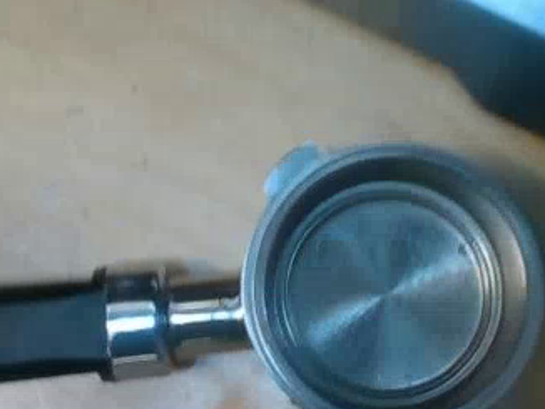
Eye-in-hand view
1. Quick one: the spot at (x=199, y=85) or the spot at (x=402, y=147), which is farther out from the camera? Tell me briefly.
The spot at (x=199, y=85) is further away.
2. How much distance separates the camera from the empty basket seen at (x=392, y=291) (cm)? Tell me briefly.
Somewhere near 21.5 cm.
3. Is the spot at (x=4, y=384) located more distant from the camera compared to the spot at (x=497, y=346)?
Yes
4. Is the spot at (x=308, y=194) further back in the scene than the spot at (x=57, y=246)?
No
